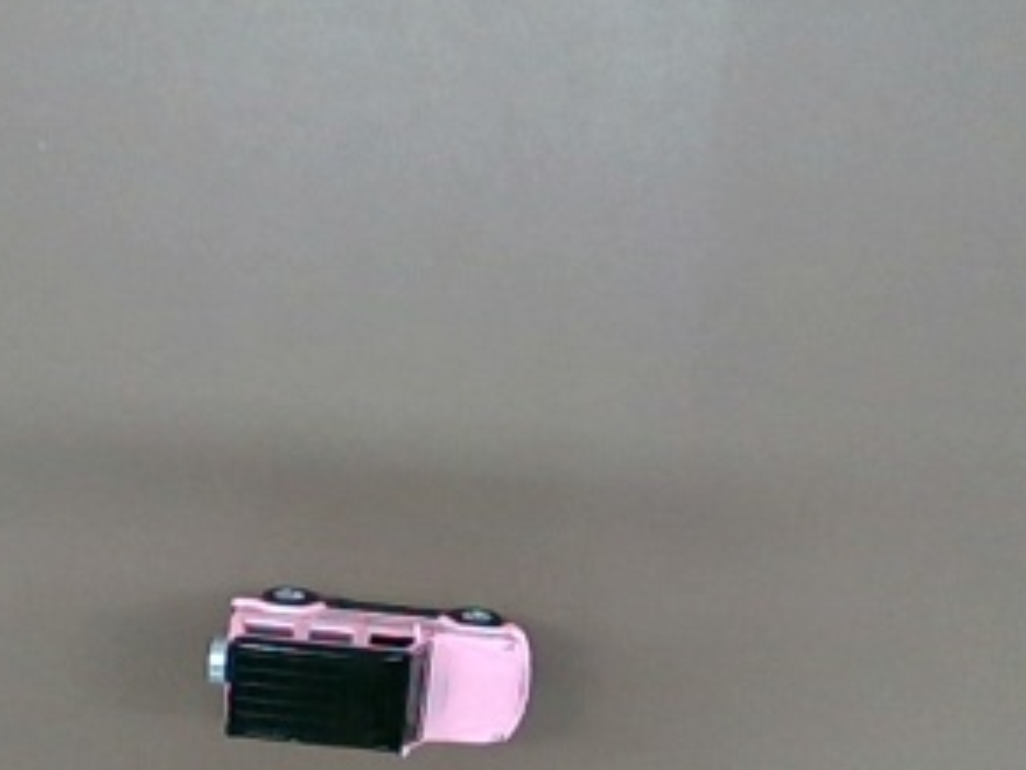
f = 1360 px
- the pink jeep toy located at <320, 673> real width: 0.061 meters.
